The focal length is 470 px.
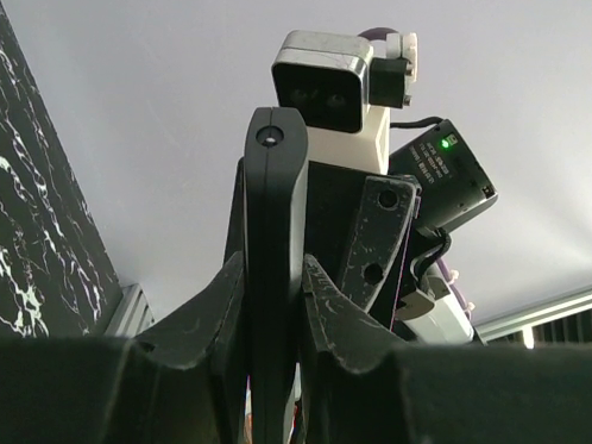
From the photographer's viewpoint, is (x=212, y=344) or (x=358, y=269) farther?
(x=358, y=269)

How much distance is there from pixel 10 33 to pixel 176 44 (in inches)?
8.97

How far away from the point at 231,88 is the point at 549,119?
1.830 feet

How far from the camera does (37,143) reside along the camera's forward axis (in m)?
0.58

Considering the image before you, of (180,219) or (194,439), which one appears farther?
(180,219)

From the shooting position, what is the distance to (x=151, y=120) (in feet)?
2.41

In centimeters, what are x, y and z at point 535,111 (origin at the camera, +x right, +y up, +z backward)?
(41.7, 19.3, -81.0)

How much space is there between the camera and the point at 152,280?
821mm

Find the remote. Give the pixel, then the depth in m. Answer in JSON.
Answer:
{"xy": [275, 270], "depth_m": 0.100}

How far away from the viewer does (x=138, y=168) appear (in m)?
0.75

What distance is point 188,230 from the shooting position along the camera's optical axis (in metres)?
0.80

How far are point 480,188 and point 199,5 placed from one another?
0.58 m

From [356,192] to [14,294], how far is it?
392 mm

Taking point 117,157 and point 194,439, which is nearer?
point 194,439

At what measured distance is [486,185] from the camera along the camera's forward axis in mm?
270

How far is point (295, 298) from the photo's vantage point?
0.358 feet

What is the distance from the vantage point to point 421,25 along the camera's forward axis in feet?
2.43

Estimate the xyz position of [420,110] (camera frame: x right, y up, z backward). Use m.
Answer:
(0.210, 0.190, -0.786)
